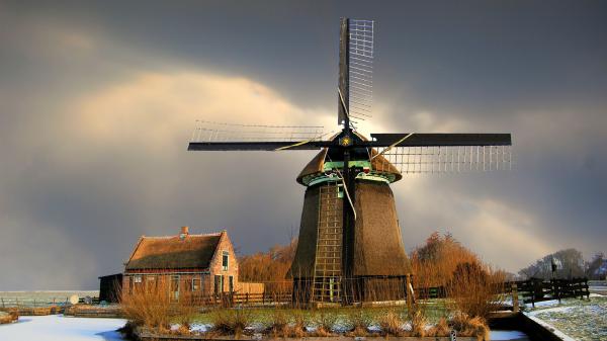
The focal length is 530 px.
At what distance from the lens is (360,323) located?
48.3ft

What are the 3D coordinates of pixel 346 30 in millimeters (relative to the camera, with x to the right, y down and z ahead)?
(1817, -5901, 22344)

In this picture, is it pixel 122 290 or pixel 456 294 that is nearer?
pixel 456 294

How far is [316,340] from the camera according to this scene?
14344 millimetres

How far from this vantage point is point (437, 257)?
52719 mm

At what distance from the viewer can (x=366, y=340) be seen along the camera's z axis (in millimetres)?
14164

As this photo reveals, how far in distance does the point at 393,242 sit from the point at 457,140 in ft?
15.7

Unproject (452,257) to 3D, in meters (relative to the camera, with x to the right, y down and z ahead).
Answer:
(10.47, 6.11, 37.09)

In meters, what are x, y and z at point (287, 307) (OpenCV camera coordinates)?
(-0.60, 5.27, 20.39)

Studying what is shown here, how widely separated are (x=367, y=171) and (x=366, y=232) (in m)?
2.34

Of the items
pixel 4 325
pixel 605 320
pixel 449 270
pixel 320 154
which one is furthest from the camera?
pixel 449 270

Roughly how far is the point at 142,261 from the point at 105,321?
20.9 feet

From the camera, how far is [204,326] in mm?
16281

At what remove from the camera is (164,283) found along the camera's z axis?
16719 millimetres

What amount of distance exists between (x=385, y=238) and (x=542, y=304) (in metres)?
6.53

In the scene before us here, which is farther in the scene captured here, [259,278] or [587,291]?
[259,278]

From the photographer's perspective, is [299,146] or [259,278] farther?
[259,278]

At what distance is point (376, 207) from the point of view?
2097cm

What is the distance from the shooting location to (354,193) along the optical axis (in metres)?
19.7

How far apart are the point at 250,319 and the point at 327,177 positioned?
22.2 ft

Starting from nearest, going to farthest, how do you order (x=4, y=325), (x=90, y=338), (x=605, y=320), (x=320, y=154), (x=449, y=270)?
(x=605, y=320)
(x=90, y=338)
(x=320, y=154)
(x=4, y=325)
(x=449, y=270)

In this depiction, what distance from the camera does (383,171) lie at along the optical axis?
2127cm

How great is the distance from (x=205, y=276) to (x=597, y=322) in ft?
70.2
